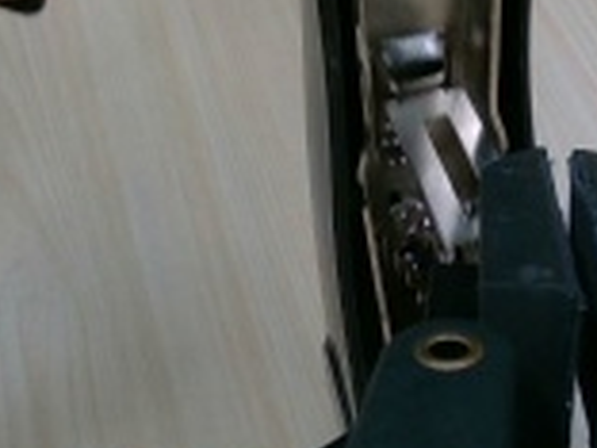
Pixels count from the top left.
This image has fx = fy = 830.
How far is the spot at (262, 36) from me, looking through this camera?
Somewhere near 14 inches.
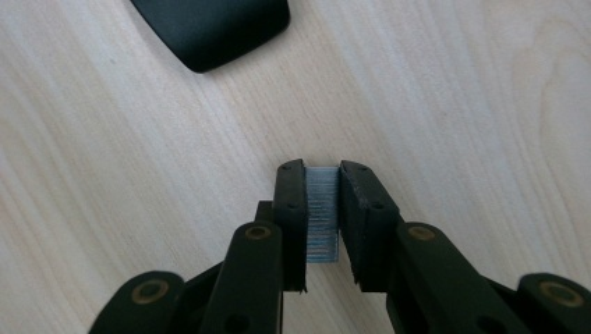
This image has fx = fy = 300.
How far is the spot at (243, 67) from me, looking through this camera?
Somewhere near 4 inches.
